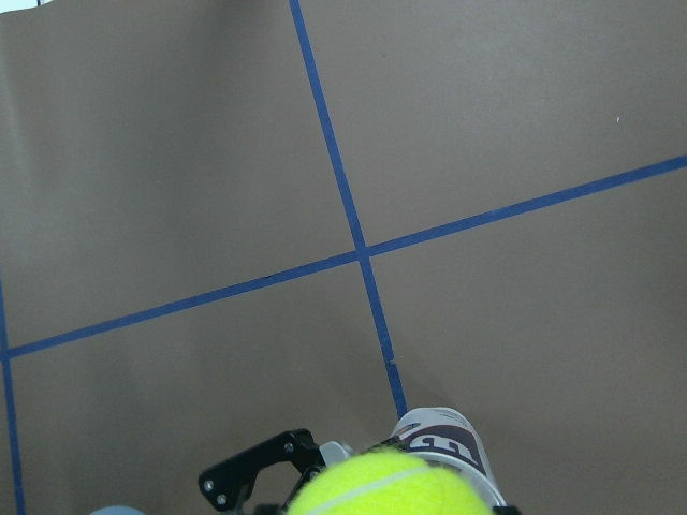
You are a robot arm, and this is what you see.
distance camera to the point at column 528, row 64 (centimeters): 45.8
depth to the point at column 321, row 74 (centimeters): 50.0
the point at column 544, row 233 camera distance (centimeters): 43.5
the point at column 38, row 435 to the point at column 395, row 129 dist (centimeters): 47.8
